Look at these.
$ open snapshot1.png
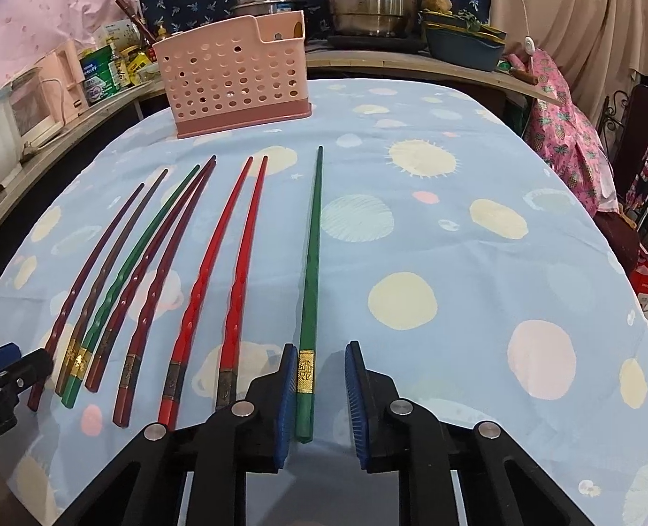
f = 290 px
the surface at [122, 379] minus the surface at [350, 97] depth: -26.7 cm
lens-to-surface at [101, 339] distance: 13.5 cm
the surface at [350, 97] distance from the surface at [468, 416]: 42.2 cm
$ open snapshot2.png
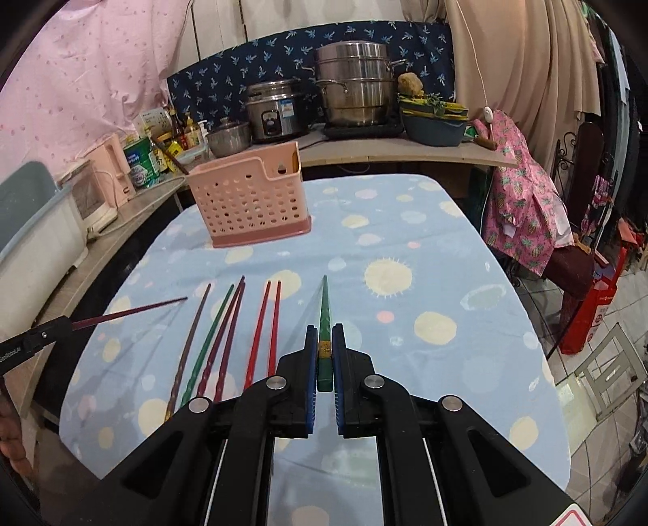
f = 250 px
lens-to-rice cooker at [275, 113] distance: 79.3 cm
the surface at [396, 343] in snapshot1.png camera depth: 12.7 cm
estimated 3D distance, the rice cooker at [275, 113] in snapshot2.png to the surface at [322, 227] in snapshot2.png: 66.3 cm
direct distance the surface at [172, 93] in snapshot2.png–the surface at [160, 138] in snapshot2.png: 32.2 cm
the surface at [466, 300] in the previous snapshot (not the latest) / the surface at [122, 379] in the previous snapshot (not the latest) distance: 18.7 cm
